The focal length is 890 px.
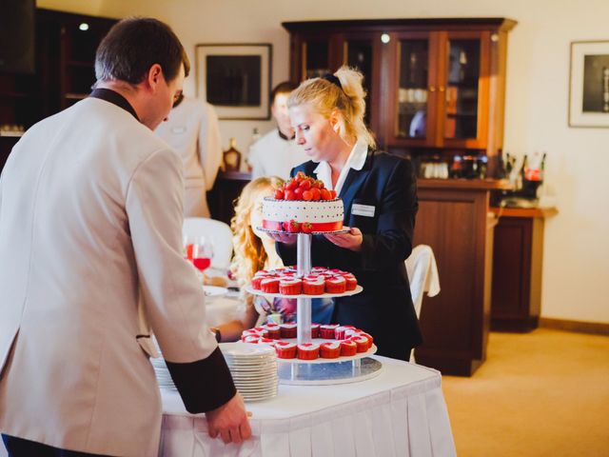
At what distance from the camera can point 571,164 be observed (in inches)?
256

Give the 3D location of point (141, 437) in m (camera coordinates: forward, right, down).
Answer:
(1.60, -0.30, 0.38)

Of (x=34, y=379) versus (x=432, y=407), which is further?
(x=432, y=407)

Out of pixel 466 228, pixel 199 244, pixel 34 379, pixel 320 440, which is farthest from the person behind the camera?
pixel 466 228

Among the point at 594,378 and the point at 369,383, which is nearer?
the point at 369,383

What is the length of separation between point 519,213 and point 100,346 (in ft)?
16.9

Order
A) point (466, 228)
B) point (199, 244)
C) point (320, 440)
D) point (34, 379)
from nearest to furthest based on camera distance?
1. point (34, 379)
2. point (320, 440)
3. point (199, 244)
4. point (466, 228)

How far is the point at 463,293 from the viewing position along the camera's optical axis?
5.09 metres

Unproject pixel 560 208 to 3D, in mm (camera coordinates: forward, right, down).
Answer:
(6539, 1892, -151)

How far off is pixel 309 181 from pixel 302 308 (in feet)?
1.04

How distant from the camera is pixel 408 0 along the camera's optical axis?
684 centimetres

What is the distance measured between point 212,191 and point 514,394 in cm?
239

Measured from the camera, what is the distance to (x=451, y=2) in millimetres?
6715

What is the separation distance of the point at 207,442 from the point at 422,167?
4.98 m

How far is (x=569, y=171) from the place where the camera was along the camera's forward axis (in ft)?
21.4

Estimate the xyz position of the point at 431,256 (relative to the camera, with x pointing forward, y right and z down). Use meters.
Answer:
(3.54, 0.51, 0.11)

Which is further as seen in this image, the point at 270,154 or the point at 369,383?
the point at 270,154

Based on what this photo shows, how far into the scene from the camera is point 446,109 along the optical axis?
6.55 m

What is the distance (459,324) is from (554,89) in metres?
2.33

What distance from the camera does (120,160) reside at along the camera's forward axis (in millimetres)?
1537

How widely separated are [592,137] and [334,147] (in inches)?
174

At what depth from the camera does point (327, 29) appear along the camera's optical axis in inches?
265

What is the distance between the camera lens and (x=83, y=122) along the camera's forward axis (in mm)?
1602
